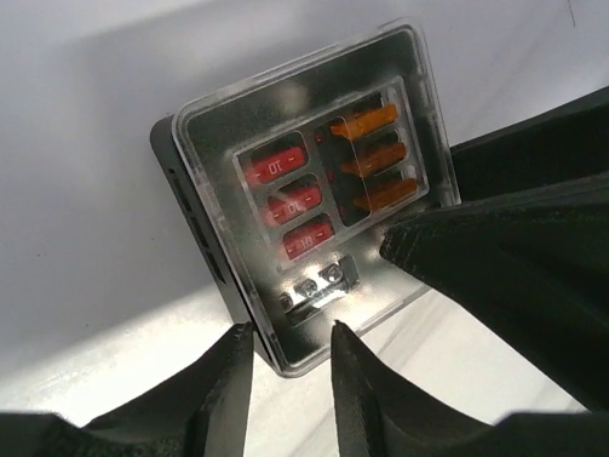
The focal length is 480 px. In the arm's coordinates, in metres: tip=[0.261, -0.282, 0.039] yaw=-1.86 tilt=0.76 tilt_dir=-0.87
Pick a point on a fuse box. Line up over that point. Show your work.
Fuse box: at (293, 165)
Where the gripper would land: (280, 325)
Error right in the image ≈ -0.001 m
Error up in the image ≈ 0.050 m
Image right, in the arm's axes = (cos(yaw), sin(yaw)) = (cos(-1.86), sin(-1.86)) = (-0.285, -0.958)
Image up, in the arm's axes = (-sin(yaw), cos(yaw)) = (0.958, -0.285)
Move = error right · image right + error up · image up = -0.001 · (-0.285, -0.958) + 0.050 · (0.958, -0.285) = (0.048, -0.013) m
New position = tip + move = (0.261, -0.282) + (0.048, -0.013) = (0.309, -0.295) m
Length of the move = √(0.048² + (-0.013)²) = 0.050 m
Lined up before the move (within 0.02 m)? 0.050 ≥ 0.02, so no
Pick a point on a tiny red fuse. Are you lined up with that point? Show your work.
Tiny red fuse: at (296, 201)
Where the gripper would land: (280, 325)
Error right in the image ≈ 0.000 m
Error up in the image ≈ 0.040 m
Image right, in the arm's axes = (cos(yaw), sin(yaw)) = (cos(-1.86), sin(-1.86)) = (-0.285, -0.958)
Image up, in the arm's axes = (-sin(yaw), cos(yaw)) = (0.958, -0.285)
Move = error right · image right + error up · image up = 0.000 · (-0.285, -0.958) + 0.040 · (0.958, -0.285) = (0.038, -0.011) m
New position = tip + move = (0.261, -0.282) + (0.038, -0.011) = (0.299, -0.293) m
Length of the move = √(0.038² + (-0.011)²) = 0.040 m
Lined up (within 0.02 m)? 0.040 ≥ 0.02, so no
